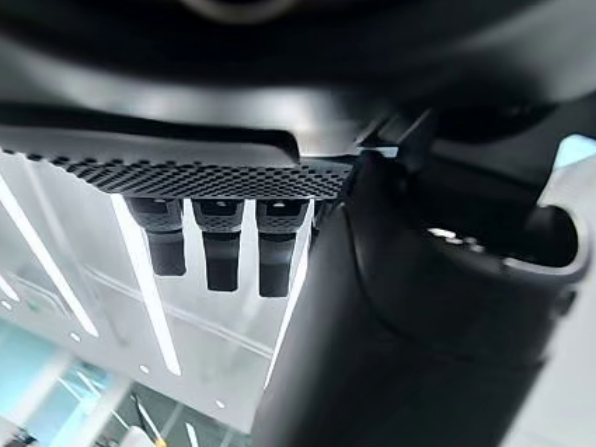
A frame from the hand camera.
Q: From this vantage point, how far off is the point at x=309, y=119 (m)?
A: approximately 0.056 m
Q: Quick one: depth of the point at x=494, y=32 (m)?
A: approximately 0.049 m
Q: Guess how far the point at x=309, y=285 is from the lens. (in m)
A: approximately 0.075 m
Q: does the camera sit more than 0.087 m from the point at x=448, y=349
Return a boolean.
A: false
